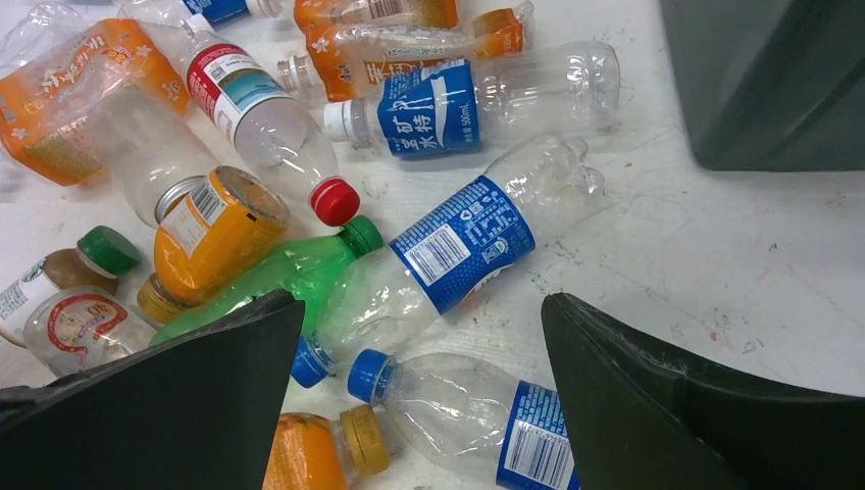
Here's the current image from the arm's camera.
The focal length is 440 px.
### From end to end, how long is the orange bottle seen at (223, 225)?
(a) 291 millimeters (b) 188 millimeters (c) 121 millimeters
c

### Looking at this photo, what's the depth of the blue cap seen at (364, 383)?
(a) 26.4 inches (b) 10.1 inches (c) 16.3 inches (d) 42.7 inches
b

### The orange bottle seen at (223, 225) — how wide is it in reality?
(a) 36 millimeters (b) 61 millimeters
b

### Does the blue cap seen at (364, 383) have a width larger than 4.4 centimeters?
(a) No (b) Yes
a

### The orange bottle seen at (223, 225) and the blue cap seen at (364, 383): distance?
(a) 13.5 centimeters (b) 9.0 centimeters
a

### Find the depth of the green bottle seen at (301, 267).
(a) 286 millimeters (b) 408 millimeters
a

